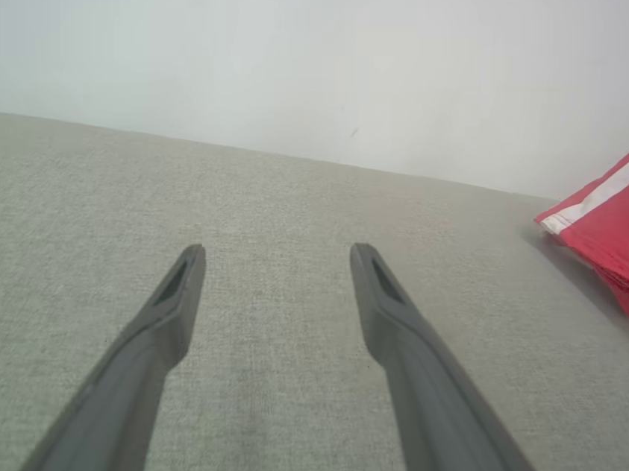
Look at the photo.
Query: I'm trying to tell which is farther from the camera, the spot at 104,400 or the spot at 565,253.
Result: The spot at 565,253.
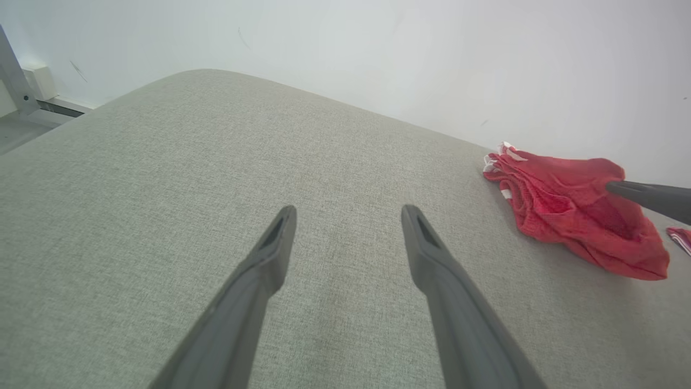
Query: I'm trying to tell which is farther from the camera, the spot at 609,223 or the spot at 431,356.
Result: The spot at 609,223.
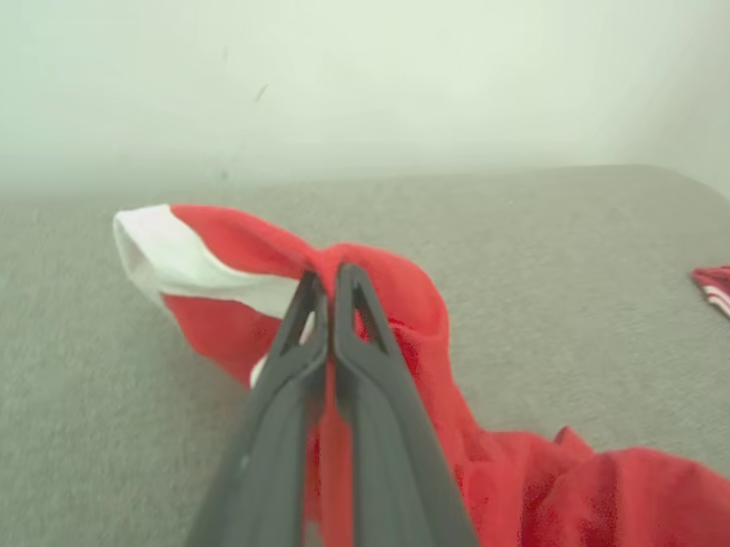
Query: I'm trying to tell which is farther from the camera, the spot at 543,347 or the spot at 267,6.
Result: The spot at 267,6.
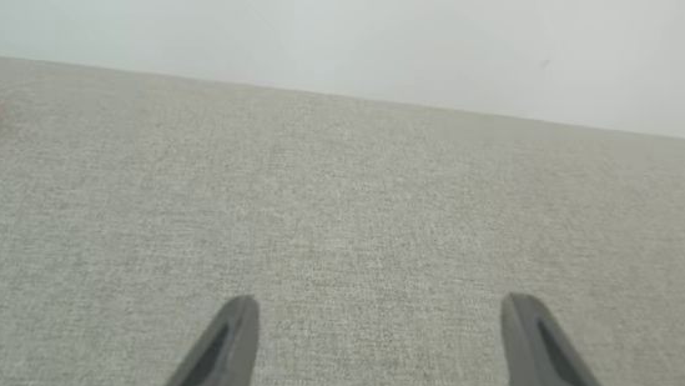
Query: I'm trying to tell which is farther from the camera, the spot at 112,18 or the spot at 651,324.
Result: The spot at 112,18.
